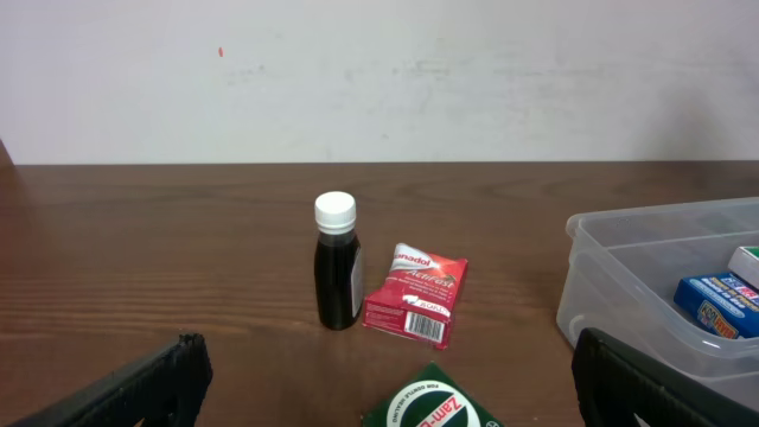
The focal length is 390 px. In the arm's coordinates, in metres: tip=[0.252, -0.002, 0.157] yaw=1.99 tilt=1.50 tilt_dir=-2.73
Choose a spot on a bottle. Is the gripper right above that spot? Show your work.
Bottle: at (338, 278)
Spot straight below the gripper: below the picture
Error right in the picture ≈ -0.029 m
Error up in the picture ≈ 0.164 m
Picture right, in the arm's axes = (cos(yaw), sin(yaw)) = (cos(1.99), sin(1.99)) = (-0.407, 0.913)
Picture up, in the arm's axes = (-sin(yaw), cos(yaw)) = (-0.913, -0.407)
Move = error right × picture right + error up × picture up = -0.029 × (-0.407, 0.913) + 0.164 × (-0.913, -0.407) = (-0.138, -0.093) m
Target = tip + move = (0.252, -0.002) + (-0.138, -0.093) = (0.114, -0.095) m
Distance to move = √((-0.138)² + (-0.093)²) = 0.166 m
Lined up (within 0.02 m)? 0.166 ≥ 0.02, so no
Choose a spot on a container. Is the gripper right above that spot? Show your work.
Container: at (644, 247)
Spot straight below the gripper: below the picture
Error right in the picture ≈ 0.221 m
Error up in the picture ≈ 0.194 m
Picture right, in the arm's axes = (cos(yaw), sin(yaw)) = (cos(1.99), sin(1.99)) = (-0.407, 0.913)
Picture up, in the arm's axes = (-sin(yaw), cos(yaw)) = (-0.913, -0.407)
Move = error right × picture right + error up × picture up = 0.221 × (-0.407, 0.913) + 0.194 × (-0.913, -0.407) = (-0.267, 0.123) m
Target = tip + move = (0.252, -0.002) + (-0.267, 0.123) = (-0.015, 0.121) m
Distance to move = √((-0.267)² + 0.123²) = 0.294 m
Lined up (within 0.02 m)? 0.294 ≥ 0.02, so no
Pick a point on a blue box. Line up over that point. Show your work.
Blue box: at (718, 298)
Spot straight below the gripper: below the picture
Error right in the picture ≈ 0.276 m
Error up in the picture ≈ 0.167 m
Picture right, in the arm's axes = (cos(yaw), sin(yaw)) = (cos(1.99), sin(1.99)) = (-0.407, 0.913)
Picture up, in the arm's axes = (-sin(yaw), cos(yaw)) = (-0.913, -0.407)
Move = error right × picture right + error up × picture up = 0.276 × (-0.407, 0.913) + 0.167 × (-0.913, -0.407) = (-0.265, 0.184) m
Target = tip + move = (0.252, -0.002) + (-0.265, 0.184) = (-0.013, 0.182) m
Distance to move = √((-0.265)² + 0.184²) = 0.323 m
Lined up already (within 0.02 m)? 0.323 ≥ 0.02, so no
